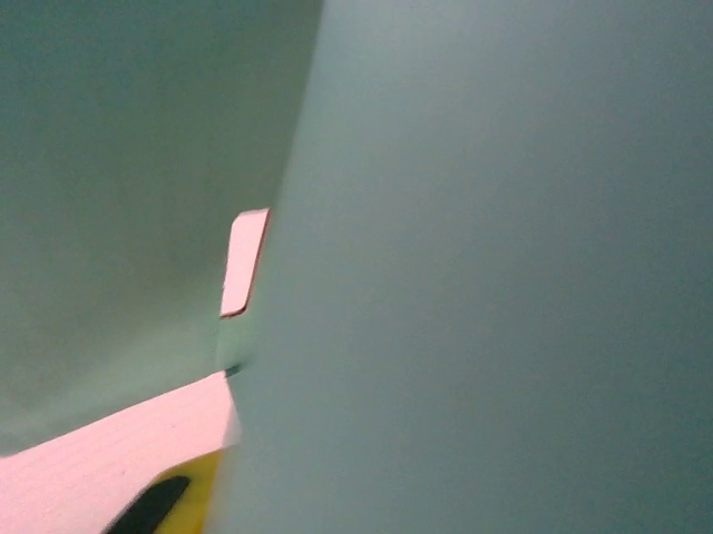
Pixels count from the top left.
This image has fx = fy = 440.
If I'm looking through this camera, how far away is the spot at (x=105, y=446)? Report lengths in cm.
The camera is 15 centimetres from the spot at (x=105, y=446).
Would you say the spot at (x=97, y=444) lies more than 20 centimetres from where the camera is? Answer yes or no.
No
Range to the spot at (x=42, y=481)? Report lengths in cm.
Around 15 centimetres.
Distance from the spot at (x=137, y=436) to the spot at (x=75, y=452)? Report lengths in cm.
My estimate is 2 centimetres.
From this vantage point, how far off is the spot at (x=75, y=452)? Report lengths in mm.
Maybe 151 millimetres.
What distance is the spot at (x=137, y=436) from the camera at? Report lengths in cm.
Close to 15 centimetres.
